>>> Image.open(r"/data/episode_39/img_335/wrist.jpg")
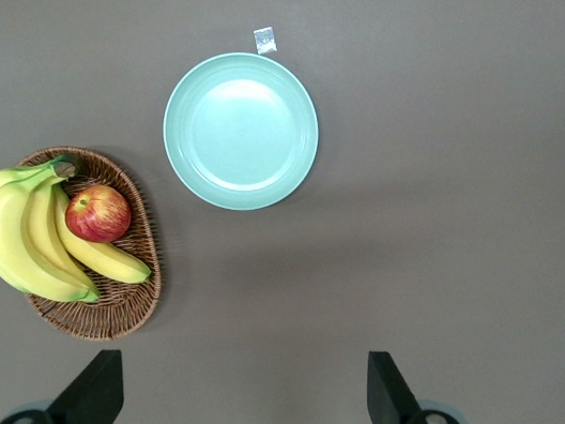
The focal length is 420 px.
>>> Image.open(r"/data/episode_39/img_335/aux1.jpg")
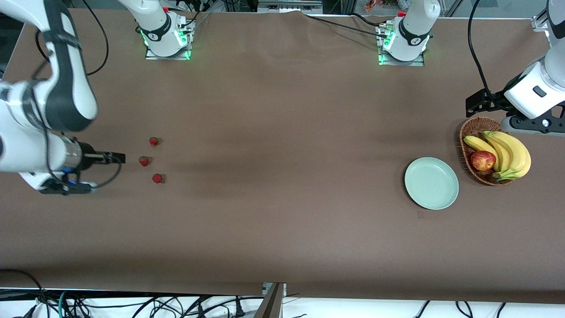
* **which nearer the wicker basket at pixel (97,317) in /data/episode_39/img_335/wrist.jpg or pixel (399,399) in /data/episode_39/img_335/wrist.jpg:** pixel (399,399) in /data/episode_39/img_335/wrist.jpg
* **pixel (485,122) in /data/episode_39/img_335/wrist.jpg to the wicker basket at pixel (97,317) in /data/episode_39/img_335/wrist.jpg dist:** 60 centimeters
